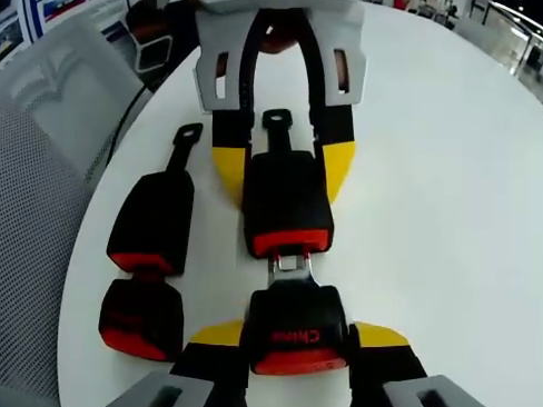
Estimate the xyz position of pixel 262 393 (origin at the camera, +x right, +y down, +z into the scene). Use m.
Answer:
(-0.008, 0.113, 0.108)

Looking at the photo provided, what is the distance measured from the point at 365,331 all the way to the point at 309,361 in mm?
32

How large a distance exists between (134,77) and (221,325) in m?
0.342

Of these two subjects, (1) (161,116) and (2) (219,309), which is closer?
(2) (219,309)

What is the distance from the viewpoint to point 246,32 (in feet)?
0.347

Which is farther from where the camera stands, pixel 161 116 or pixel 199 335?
pixel 161 116

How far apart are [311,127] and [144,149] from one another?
0.590 ft

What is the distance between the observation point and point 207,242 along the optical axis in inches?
6.47

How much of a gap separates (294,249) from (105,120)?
0.285 meters

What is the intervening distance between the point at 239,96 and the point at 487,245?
23.9 centimetres

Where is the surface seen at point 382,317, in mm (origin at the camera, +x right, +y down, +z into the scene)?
(71, 74, 128)

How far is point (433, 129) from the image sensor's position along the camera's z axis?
23.0 centimetres

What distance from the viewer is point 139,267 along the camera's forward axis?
0.132m

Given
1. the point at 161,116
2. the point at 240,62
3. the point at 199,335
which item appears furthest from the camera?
the point at 161,116

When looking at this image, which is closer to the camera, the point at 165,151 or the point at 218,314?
the point at 218,314

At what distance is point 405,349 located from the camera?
67 mm

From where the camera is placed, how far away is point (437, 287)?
0.439 ft

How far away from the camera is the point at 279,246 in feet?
0.455

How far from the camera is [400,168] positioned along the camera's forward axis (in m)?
0.196

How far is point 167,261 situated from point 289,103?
0.210 m

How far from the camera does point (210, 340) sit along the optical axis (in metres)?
0.084

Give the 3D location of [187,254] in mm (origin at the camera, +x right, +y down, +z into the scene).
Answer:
(-61, 36, 160)

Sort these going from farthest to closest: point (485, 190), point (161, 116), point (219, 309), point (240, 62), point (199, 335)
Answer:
point (161, 116)
point (485, 190)
point (219, 309)
point (240, 62)
point (199, 335)
